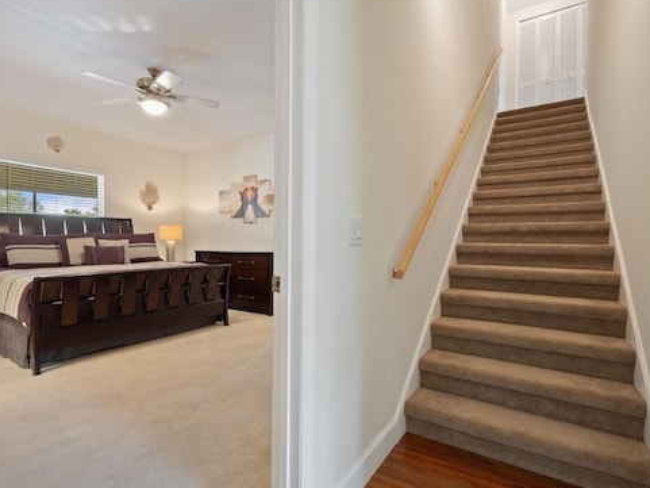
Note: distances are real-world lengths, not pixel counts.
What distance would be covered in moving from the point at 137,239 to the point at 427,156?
443 cm

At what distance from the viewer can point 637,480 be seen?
1418mm

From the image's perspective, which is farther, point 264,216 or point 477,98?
point 264,216

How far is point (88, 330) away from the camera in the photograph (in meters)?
3.05

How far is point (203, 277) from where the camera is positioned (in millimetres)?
4123

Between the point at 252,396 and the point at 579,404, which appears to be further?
the point at 252,396

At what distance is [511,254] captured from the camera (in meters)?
2.72

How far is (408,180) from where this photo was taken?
2.00 m

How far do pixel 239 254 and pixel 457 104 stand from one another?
3.62 metres

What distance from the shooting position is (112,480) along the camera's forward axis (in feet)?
4.98

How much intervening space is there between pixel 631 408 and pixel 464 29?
314 cm

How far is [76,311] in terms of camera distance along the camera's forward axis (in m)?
2.94

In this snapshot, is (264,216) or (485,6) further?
(264,216)

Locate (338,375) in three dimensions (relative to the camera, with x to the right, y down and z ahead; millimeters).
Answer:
(50, 504, 1351)

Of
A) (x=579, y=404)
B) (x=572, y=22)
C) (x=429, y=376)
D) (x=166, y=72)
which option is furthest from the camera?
(x=572, y=22)

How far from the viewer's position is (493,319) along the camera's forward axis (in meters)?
2.32

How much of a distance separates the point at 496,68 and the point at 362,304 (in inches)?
181

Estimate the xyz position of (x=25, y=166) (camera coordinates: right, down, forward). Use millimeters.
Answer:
(-3968, -1015, 4596)

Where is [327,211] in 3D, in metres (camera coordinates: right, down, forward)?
(0.01, -0.12, 1.28)

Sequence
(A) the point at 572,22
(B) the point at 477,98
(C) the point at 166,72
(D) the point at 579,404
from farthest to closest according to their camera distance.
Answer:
(A) the point at 572,22 → (B) the point at 477,98 → (C) the point at 166,72 → (D) the point at 579,404

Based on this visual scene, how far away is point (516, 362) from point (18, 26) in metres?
4.29

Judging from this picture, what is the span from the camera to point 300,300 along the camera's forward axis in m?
1.14

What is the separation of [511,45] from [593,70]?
3.08 metres
